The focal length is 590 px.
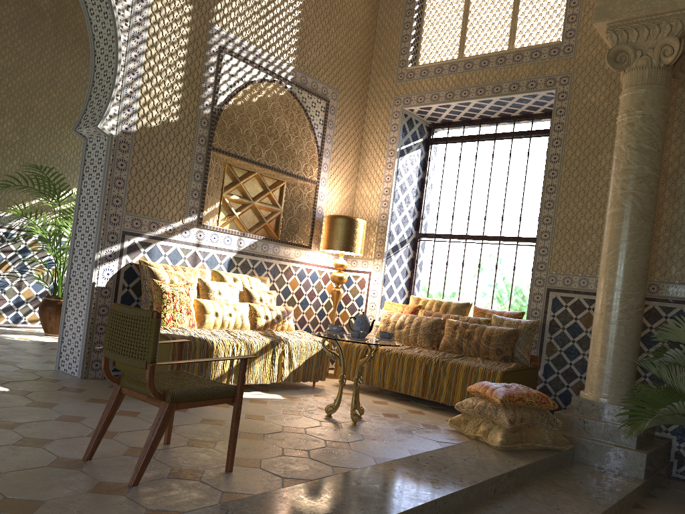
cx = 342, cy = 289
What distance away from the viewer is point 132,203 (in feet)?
25.6

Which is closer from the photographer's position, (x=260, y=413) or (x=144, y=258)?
(x=260, y=413)

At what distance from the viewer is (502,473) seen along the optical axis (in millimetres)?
5569

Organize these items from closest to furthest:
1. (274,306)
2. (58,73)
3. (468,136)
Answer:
1. (274,306)
2. (468,136)
3. (58,73)

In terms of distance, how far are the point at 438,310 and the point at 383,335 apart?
9.07ft

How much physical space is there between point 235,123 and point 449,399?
5.17 meters

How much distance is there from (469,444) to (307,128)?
6.10 metres

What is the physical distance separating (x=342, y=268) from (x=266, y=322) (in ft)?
6.97

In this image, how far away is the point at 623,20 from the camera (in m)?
7.49

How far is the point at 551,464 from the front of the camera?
659 cm

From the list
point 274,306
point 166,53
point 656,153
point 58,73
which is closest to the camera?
point 656,153

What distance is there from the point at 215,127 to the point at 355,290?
4038 mm

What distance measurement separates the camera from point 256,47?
30.1 ft

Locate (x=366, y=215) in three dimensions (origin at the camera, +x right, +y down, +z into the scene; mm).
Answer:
(460, -1398, 11153)

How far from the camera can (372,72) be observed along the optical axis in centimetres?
1133

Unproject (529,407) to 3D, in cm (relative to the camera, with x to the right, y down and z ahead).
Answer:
(213, 133, 675)

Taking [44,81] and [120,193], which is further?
[44,81]

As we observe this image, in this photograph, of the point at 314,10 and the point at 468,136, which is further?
the point at 468,136

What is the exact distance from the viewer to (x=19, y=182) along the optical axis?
10771 mm

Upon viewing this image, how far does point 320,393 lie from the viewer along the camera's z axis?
858 cm

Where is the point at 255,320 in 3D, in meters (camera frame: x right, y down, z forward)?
(-1.27, 0.44, 8.66)

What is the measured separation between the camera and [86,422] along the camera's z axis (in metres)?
5.51

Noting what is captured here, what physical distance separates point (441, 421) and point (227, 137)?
5.15m
